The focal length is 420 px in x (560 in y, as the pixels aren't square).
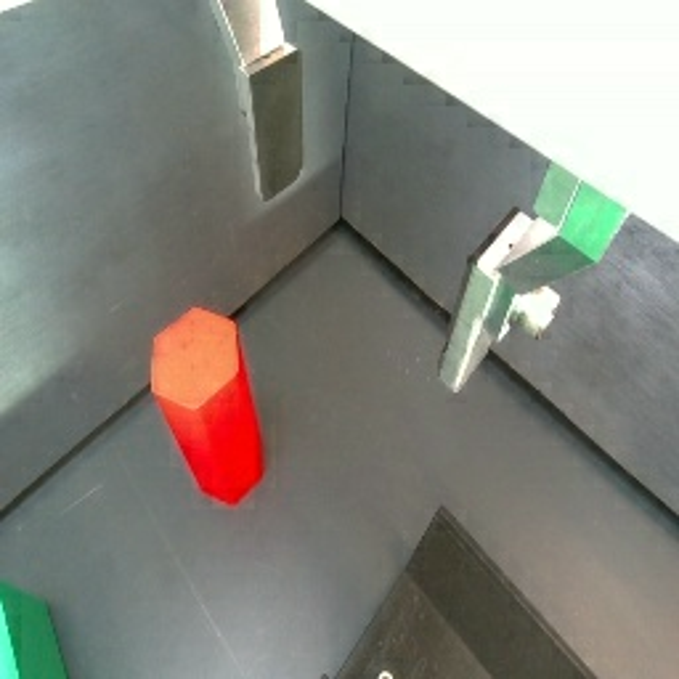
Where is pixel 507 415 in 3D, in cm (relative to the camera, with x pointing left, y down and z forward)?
(-13.7, 4.2, 32.1)

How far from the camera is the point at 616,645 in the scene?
24.9 cm

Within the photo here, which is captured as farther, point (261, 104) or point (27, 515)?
point (27, 515)

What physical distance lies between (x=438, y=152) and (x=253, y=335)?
0.199 meters

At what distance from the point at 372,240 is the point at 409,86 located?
0.106 meters

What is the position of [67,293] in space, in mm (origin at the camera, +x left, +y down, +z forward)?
(187, -26, 291)

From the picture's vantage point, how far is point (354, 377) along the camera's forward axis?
0.335 metres

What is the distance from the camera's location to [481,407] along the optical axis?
1.064 feet

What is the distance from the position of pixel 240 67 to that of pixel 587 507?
0.303 m

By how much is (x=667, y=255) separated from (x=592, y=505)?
0.448 feet

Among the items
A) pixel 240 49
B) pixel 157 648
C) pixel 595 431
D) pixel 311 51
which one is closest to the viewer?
pixel 240 49

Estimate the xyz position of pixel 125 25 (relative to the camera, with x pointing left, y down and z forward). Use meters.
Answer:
(0.150, -0.174, 0.300)

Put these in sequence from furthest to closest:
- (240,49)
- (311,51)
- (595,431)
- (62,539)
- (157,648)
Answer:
(311,51) → (595,431) → (62,539) → (157,648) → (240,49)

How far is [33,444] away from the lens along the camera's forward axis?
0.929 ft

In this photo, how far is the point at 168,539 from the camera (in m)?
0.276

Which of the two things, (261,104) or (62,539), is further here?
(62,539)

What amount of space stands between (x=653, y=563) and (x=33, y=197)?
45.3cm

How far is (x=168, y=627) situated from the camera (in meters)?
0.253

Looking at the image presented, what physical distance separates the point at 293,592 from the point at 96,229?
0.235 m

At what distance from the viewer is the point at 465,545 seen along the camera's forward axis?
0.790ft

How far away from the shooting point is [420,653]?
24.1cm

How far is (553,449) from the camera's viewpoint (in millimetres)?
308
